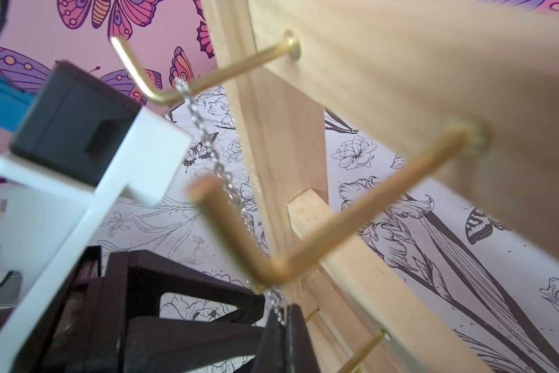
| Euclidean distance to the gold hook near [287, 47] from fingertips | 0.086 meters |
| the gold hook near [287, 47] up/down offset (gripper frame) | up by 0.082 meters |
